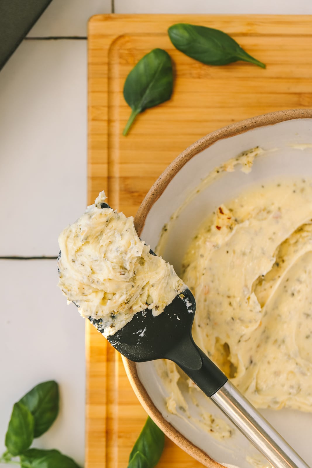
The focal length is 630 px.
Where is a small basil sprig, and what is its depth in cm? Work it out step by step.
Position in the image: (208, 45)
Edge pixels: (168, 31), (265, 66)
Size in the image = sqrt((265 - 168)^2 + (66 - 31)^2) = 103 px
Physical size ≈ 7.3 cm
Depth = focal length * physical size / size in the image = 630 * 7.3 / 103 = 44.7 cm
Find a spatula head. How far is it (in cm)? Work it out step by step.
Position in the image: (154, 330)
Edge pixels: (116, 348), (194, 311)
Size in the image = sqrt((194 - 116)^2 + (348 - 311)^2) = 86 px
Physical size ≈ 5.3 cm
Depth = focal length * physical size / size in the image = 630 * 5.3 / 86 = 38.8 cm
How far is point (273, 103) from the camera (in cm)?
45.6
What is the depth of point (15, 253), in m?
0.498
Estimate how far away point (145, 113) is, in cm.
45.8
